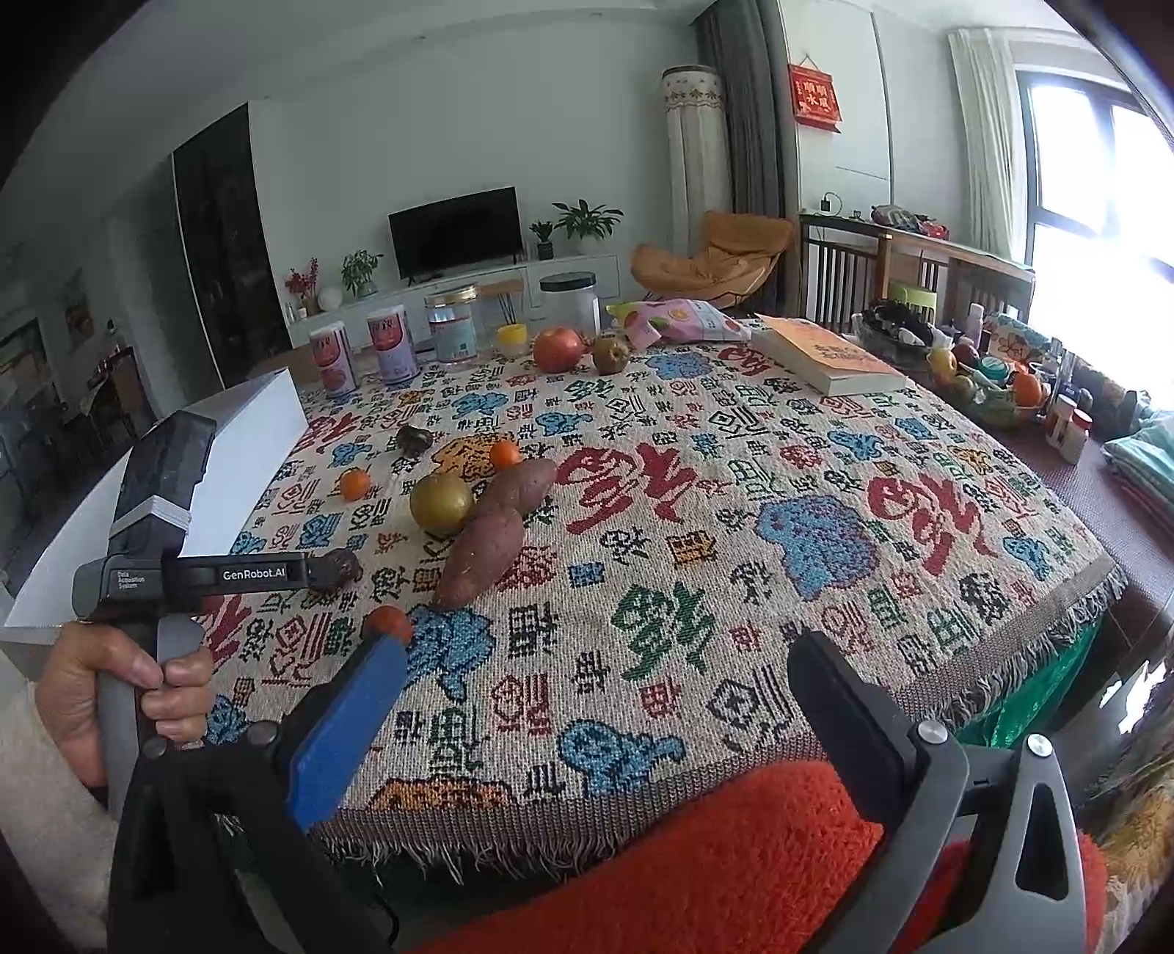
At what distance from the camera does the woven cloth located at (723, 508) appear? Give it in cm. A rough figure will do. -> Depth: 34 centimetres.
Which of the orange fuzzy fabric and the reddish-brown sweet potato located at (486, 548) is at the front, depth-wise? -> Pretty sure it's the orange fuzzy fabric.
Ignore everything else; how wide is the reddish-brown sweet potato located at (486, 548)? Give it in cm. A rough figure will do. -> Roughly 4 centimetres.
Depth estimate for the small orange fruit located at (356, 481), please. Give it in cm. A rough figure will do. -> About 40 centimetres from the camera.
